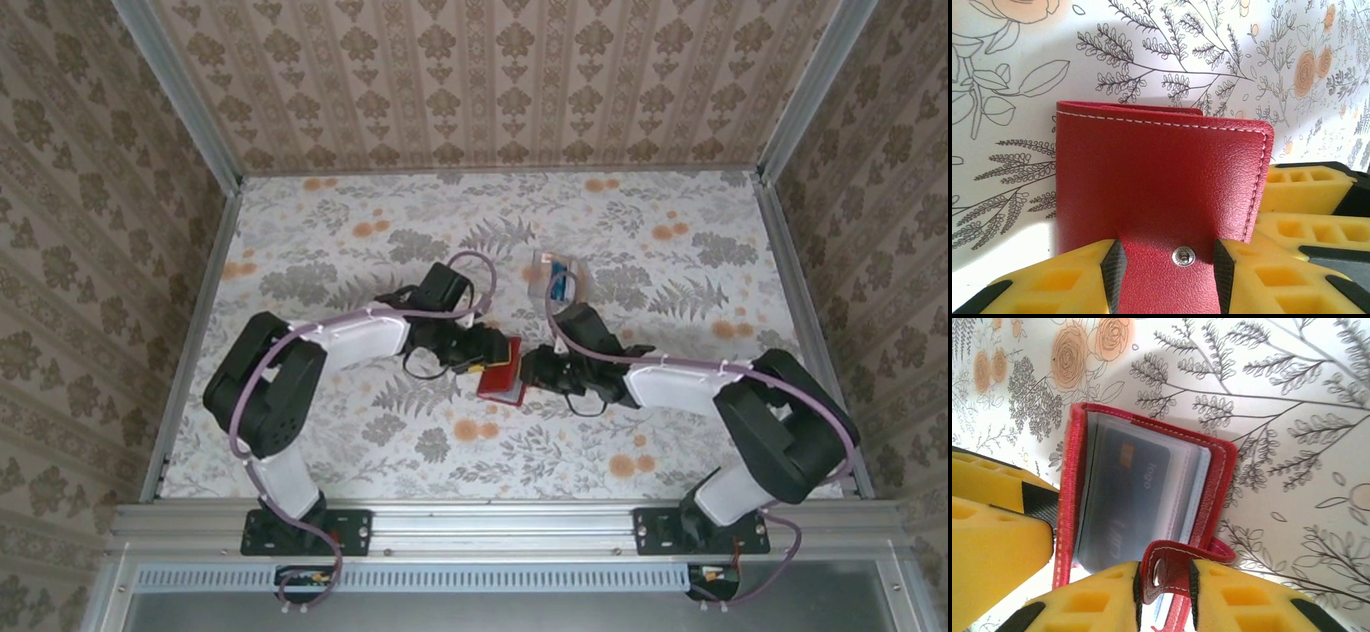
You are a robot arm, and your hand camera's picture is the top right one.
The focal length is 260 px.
**Question:** How far above or below the gripper's pointing line is the red card holder located at (1161, 170) in the wrist camera image? Round it.
**Answer:** up by 3 cm

